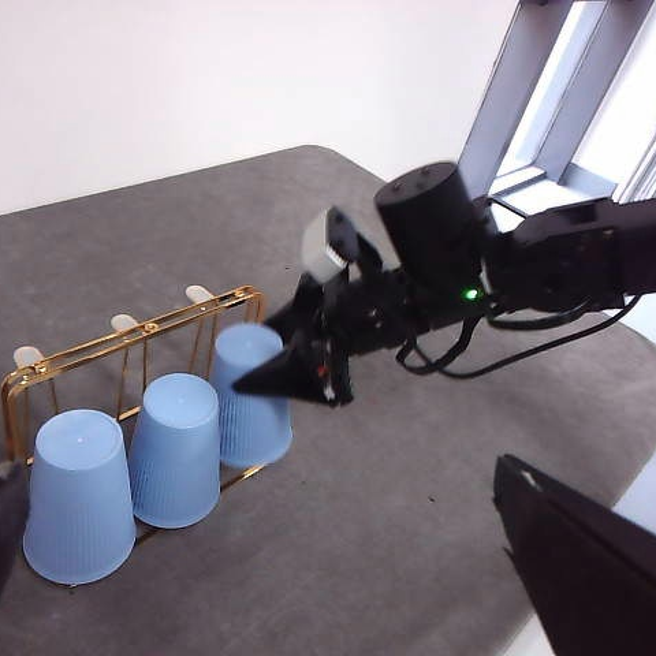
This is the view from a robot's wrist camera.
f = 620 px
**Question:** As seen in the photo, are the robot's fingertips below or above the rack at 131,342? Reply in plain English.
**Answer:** In the photo, the robot's fingertips are below the rack at 131,342.

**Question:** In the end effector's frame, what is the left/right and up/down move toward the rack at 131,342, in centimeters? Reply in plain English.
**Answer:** To line the gripper up with the rack at 131,342 in its own frame, it should move 10.1 cm left and 10.4 cm down.

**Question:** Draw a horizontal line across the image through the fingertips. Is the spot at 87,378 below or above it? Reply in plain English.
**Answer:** The spot at 87,378 appears above the fingertips in the image.

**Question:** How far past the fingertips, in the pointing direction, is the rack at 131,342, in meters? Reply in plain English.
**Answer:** Moving straight along its axis, the tool tip reaches the level of the rack at 131,342 after 0.333 m.

